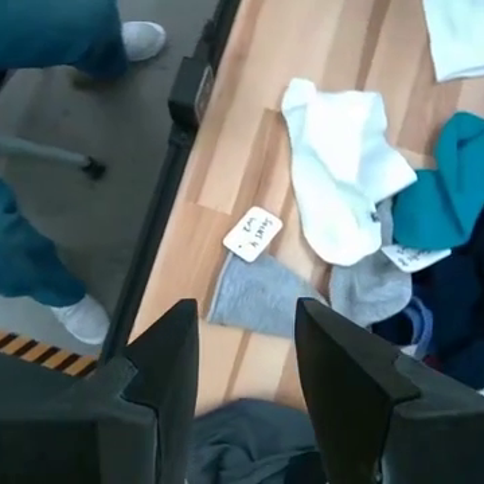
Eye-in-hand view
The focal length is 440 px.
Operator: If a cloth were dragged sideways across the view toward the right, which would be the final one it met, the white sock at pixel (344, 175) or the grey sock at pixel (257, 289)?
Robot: the white sock
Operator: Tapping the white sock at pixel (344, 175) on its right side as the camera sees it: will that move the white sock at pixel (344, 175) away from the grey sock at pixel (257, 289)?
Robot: no
